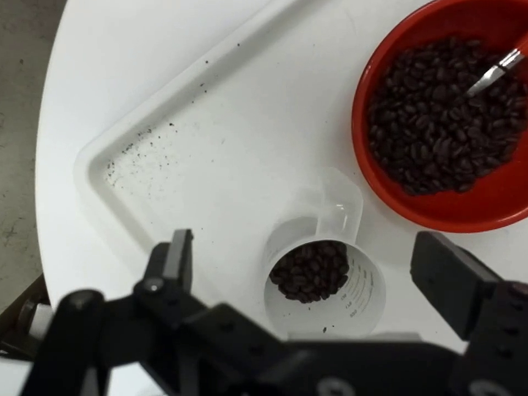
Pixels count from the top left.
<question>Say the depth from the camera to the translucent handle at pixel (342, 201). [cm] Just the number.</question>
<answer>35.3</answer>
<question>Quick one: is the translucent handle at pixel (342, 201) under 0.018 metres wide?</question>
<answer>No.</answer>
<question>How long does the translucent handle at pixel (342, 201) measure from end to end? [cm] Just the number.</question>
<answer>5.6</answer>
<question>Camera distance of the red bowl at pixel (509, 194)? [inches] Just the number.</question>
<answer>11.9</answer>
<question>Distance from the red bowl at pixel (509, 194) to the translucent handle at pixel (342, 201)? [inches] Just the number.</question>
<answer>4.7</answer>
